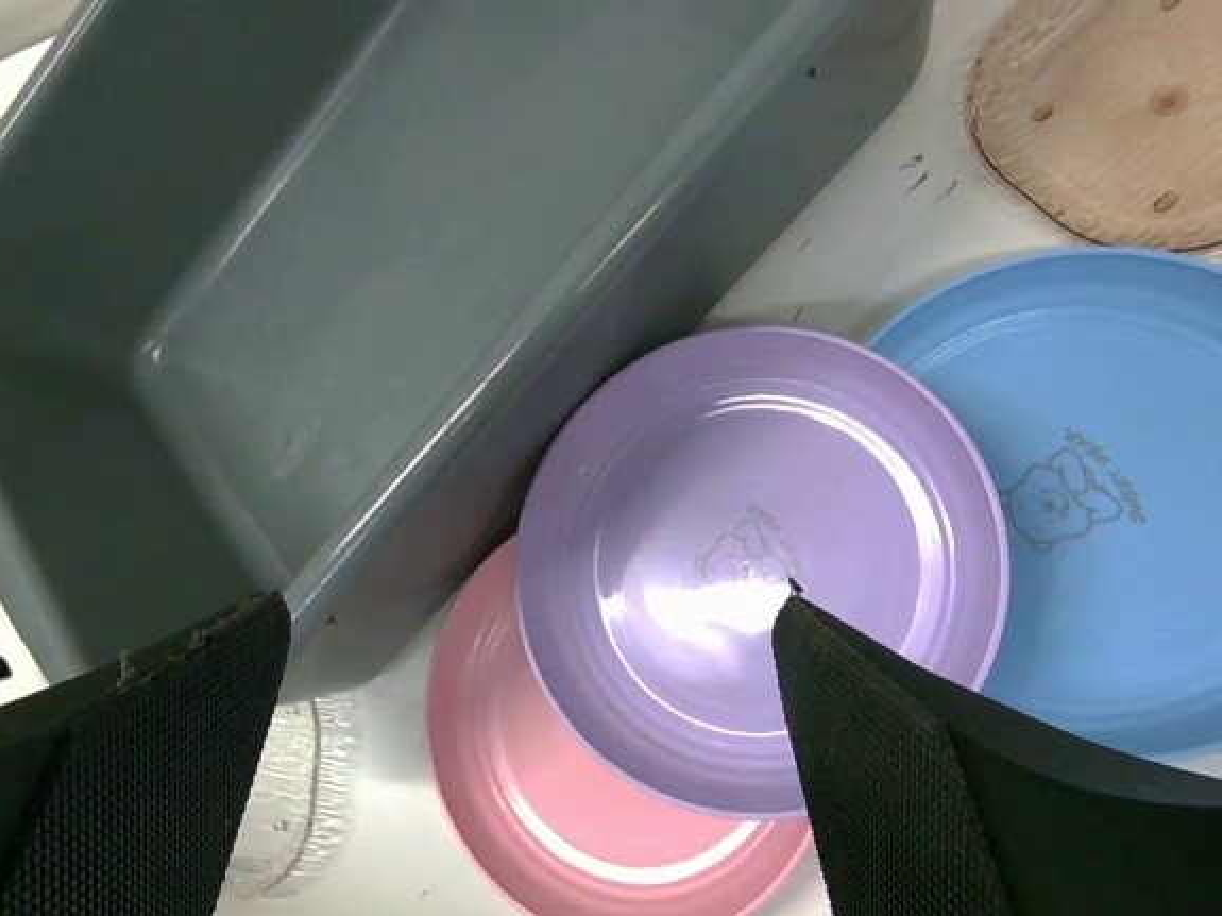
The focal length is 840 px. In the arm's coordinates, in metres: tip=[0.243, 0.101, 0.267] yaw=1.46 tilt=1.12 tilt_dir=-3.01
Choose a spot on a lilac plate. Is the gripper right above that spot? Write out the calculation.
Lilac plate: at (766, 553)
Spot straight below the gripper: (804, 646)
Offset right in the picture ≈ -0.008 m
Offset up in the picture ≈ 0.037 m
Picture right, in the arm's axes = (cos(yaw), sin(yaw)) = (cos(1.46), sin(1.46)) = (0.111, 0.994)
Picture up, in the arm's axes = (-sin(yaw), cos(yaw)) = (-0.994, 0.111)
Move = offset right · picture right + offset up · picture up = -0.008 · (0.111, 0.994) + 0.037 · (-0.994, 0.111) = (-0.038, -0.004) m
Goal = tip + move = (0.243, 0.101) + (-0.038, -0.004) = (0.205, 0.097) m
Distance to move = √((-0.038)² + (-0.004)²) = 0.038 m
Lined up (within 0.02 m)? 0.038 ≥ 0.02, so no
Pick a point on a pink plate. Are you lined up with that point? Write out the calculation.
Pink plate: at (583, 817)
Spot straight below the gripper: (804, 646)
Offset right in the picture ≈ -0.107 m
Offset up in the picture ≈ -0.081 m
Picture right, in the arm's axes = (cos(yaw), sin(yaw)) = (cos(1.46), sin(1.46)) = (0.111, 0.994)
Picture up, in the arm's axes = (-sin(yaw), cos(yaw)) = (-0.994, 0.111)
Move = offset right · picture right + offset up · picture up = -0.107 · (0.111, 0.994) + (-0.081) · (-0.994, 0.111) = (0.069, -0.115) m
Goal = tip + move = (0.243, 0.101) + (0.069, -0.115) = (0.312, -0.014) m
Distance to move = √(0.069² + (-0.115)²) = 0.134 m
Lined up (within 0.02 m)? 0.134 ≥ 0.02, so no
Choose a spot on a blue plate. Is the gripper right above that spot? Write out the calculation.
Blue plate: at (1095, 489)
Spot straight below the gripper: (804, 646)
Offset right in the picture ≈ 0.117 m
Offset up in the picture ≈ 0.060 m
Picture right, in the arm's axes = (cos(yaw), sin(yaw)) = (cos(1.46), sin(1.46)) = (0.111, 0.994)
Picture up, in the arm's axes = (-sin(yaw), cos(yaw)) = (-0.994, 0.111)
Move = offset right · picture right + offset up · picture up = 0.117 · (0.111, 0.994) + 0.060 · (-0.994, 0.111) = (-0.047, 0.123) m
Goal = tip + move = (0.243, 0.101) + (-0.047, 0.123) = (0.196, 0.224) m
Distance to move = √((-0.047)² + 0.123²) = 0.132 m
Lined up (within 0.02 m)? 0.132 ≥ 0.02, so no
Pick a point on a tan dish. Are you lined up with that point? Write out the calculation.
Tan dish: at (1106, 105)
Spot straight below the gripper: (804, 646)
Offset right in the picture ≈ 0.138 m
Offset up in the picture ≈ 0.226 m
Picture right, in the arm's axes = (cos(yaw), sin(yaw)) = (cos(1.46), sin(1.46)) = (0.111, 0.994)
Picture up, in the arm's axes = (-sin(yaw), cos(yaw)) = (-0.994, 0.111)
Move = offset right · picture right + offset up · picture up = 0.138 · (0.111, 0.994) + 0.226 · (-0.994, 0.111) = (-0.209, 0.162) m
Goal = tip + move = (0.243, 0.101) + (-0.209, 0.162) = (0.034, 0.263) m
Distance to move = √((-0.209)² + 0.162²) = 0.264 m
Lined up (within 0.02 m)? 0.264 ≥ 0.02, so no
